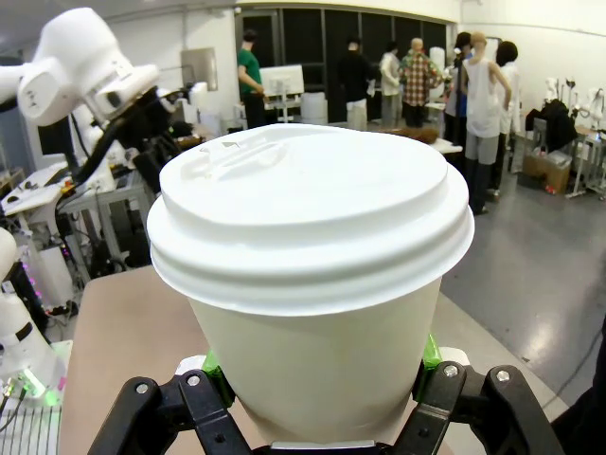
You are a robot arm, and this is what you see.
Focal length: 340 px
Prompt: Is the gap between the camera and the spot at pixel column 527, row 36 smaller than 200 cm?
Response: No.

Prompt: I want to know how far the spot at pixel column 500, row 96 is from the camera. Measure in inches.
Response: 96.6 in.

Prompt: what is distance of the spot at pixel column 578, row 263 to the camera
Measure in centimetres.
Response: 218.1 cm.

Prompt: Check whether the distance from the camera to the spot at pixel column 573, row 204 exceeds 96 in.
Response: Yes.

